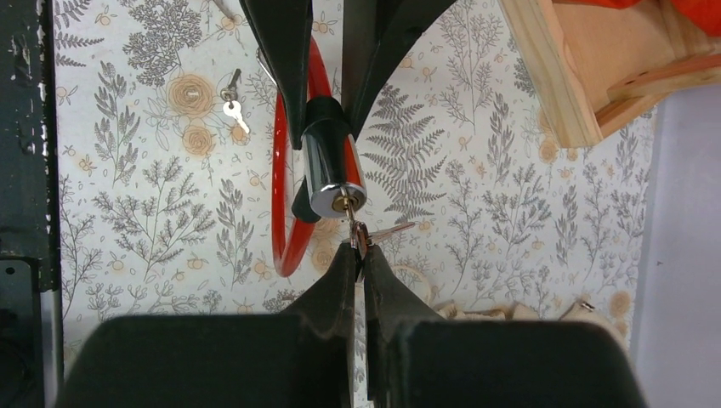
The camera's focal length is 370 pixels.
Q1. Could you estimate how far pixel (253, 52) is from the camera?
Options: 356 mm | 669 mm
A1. 356 mm

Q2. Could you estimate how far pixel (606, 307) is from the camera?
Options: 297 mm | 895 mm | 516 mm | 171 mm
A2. 516 mm

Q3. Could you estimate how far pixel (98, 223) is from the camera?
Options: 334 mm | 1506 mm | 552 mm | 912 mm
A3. 334 mm

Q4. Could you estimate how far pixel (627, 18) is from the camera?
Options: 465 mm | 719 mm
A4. 465 mm

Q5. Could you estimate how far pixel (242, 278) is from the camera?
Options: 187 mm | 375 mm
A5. 375 mm

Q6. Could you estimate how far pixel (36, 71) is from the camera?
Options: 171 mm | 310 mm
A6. 310 mm

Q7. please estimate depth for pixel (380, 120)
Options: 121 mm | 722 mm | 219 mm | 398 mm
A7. 398 mm

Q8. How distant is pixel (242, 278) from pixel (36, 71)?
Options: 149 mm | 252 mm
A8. 252 mm

